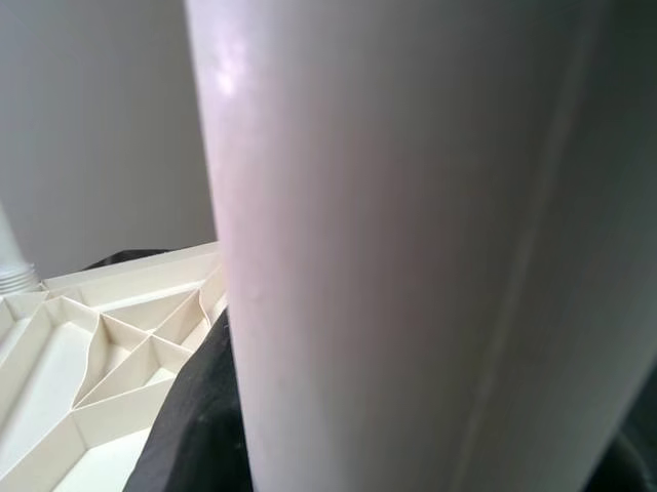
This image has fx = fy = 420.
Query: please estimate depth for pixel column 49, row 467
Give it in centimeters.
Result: 25.0 centimeters
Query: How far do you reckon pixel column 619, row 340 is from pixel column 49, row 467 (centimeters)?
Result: 31.1 centimeters
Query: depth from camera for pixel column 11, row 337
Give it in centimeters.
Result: 42.9 centimeters
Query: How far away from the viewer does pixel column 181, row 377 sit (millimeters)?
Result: 66 millimeters
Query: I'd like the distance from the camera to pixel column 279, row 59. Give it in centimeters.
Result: 4.6 centimeters
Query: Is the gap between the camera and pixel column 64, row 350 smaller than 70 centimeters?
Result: yep
